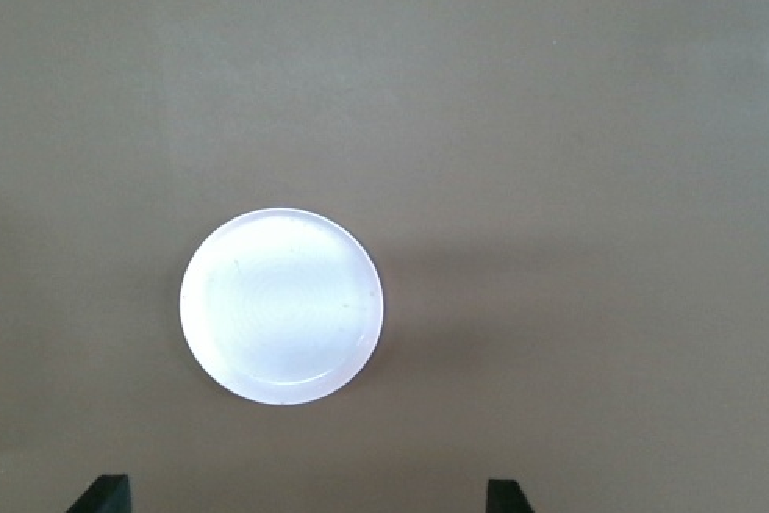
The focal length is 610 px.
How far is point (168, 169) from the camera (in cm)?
54.4
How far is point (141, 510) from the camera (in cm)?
60.5
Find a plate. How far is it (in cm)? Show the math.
Position in the image: (280, 286)
Edge pixels: (180, 306), (383, 306)
Size in the image = 383 − 180 = 203 px
Actual size ≈ 18.6 cm
Depth = focal length × actual size ÷ size in the image = 610 × 18.6 ÷ 203 = 55.9 cm
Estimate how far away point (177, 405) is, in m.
0.586
